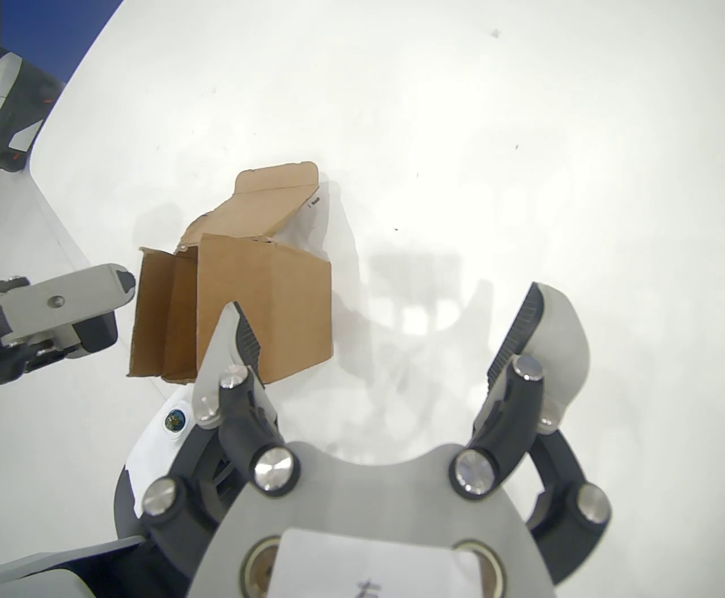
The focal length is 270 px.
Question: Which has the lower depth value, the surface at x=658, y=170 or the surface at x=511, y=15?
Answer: the surface at x=658, y=170

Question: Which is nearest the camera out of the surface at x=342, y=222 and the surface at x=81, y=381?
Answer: the surface at x=342, y=222

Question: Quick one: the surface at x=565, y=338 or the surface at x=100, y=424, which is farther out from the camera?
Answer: the surface at x=100, y=424

